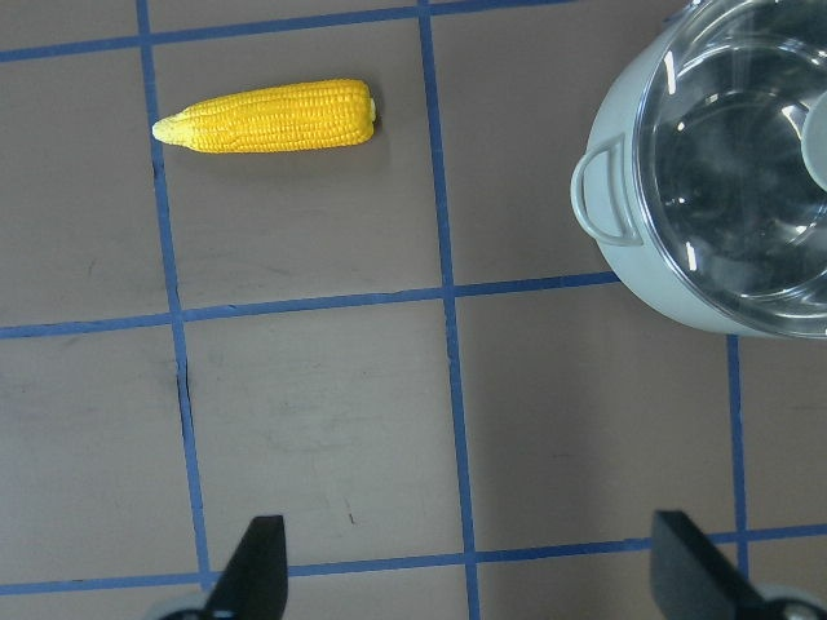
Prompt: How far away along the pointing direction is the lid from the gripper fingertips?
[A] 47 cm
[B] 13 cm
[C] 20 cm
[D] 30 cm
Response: D

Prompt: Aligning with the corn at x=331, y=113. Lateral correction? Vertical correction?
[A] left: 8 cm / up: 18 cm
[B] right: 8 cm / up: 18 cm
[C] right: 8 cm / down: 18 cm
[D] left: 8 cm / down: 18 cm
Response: A

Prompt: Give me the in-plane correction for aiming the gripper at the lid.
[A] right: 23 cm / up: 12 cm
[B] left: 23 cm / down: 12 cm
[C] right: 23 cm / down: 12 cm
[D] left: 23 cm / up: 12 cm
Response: A

